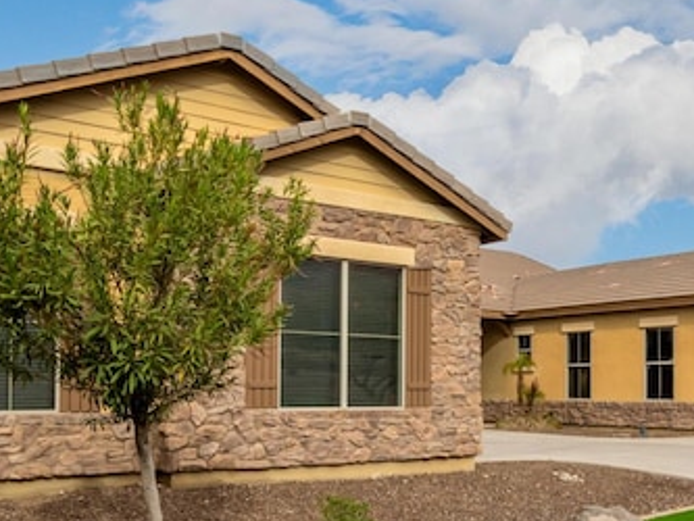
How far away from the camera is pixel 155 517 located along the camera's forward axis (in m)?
8.28

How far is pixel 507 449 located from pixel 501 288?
1169 cm

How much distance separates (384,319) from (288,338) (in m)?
1.48

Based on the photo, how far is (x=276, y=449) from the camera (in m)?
12.9

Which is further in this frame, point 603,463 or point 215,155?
point 603,463

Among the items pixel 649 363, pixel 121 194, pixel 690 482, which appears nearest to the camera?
pixel 121 194

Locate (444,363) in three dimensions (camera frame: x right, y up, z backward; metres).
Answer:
(1.33, -1.39, -14.43)

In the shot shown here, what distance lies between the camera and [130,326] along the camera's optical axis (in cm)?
741

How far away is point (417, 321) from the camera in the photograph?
46.2 ft

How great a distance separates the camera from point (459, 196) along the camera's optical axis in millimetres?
14585

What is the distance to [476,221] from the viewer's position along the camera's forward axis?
14.9 meters

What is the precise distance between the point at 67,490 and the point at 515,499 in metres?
5.26

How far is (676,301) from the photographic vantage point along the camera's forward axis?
24.5 meters

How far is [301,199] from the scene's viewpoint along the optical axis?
330 inches

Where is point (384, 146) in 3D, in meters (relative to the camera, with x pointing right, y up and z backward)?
(0.49, 1.49, -13.84)

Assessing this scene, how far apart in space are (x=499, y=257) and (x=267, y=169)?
24.1m

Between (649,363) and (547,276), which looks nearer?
(649,363)

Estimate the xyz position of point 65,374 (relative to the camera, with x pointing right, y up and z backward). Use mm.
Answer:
(-2057, -827, -7824)

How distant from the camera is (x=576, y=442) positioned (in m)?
21.5

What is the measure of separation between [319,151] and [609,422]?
49.7 feet

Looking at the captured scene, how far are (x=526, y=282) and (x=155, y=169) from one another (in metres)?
25.1

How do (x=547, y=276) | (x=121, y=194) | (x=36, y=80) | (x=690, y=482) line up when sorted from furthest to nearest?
(x=547, y=276) → (x=690, y=482) → (x=36, y=80) → (x=121, y=194)

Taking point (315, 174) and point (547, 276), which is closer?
point (315, 174)
